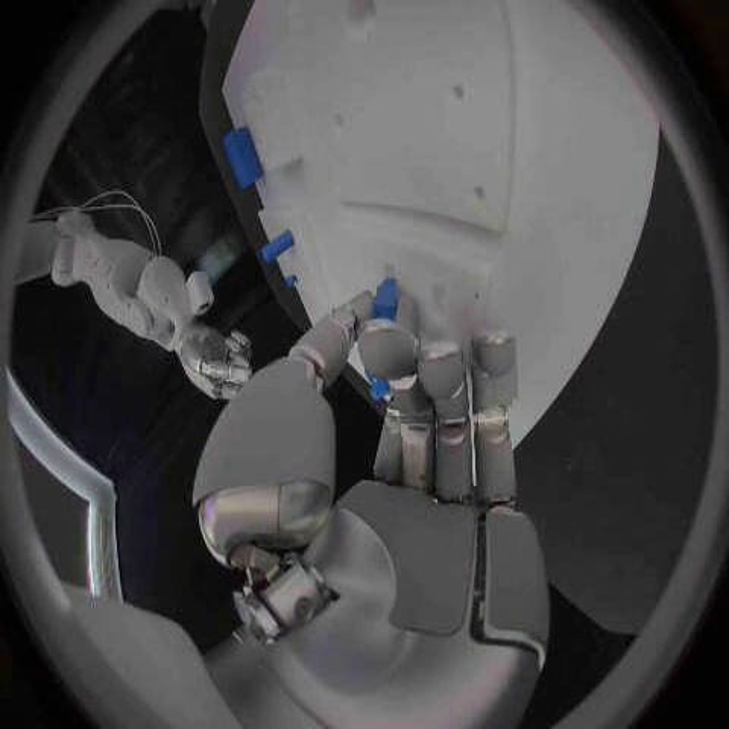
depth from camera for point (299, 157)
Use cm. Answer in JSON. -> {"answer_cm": 12.8}
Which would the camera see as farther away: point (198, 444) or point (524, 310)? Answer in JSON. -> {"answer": "point (198, 444)"}
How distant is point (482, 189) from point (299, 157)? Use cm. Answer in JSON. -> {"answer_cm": 14.2}
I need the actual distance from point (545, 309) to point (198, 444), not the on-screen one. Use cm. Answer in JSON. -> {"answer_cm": 117.5}
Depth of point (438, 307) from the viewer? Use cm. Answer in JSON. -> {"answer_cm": 11.3}
